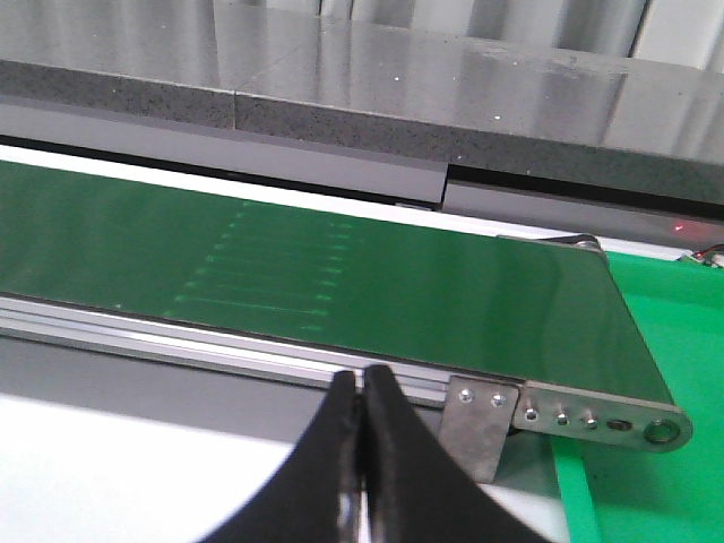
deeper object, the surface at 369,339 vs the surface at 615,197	surface at 615,197
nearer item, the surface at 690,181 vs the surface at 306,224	surface at 306,224
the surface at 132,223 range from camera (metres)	0.361
